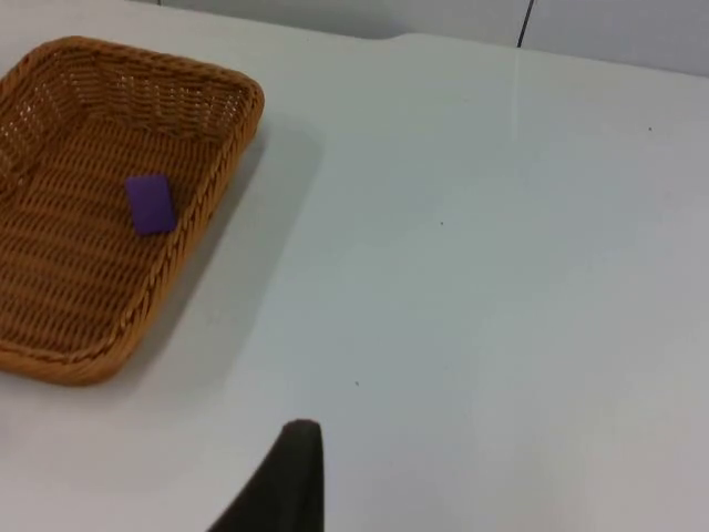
Side to side, the width of the purple block is about 2.9cm.
The real-world length of the purple block comes to approximately 4.3cm.
Looking through the camera, the purple block is about 49.9cm away.
The range from the camera to the wicker weave is 58.8cm.
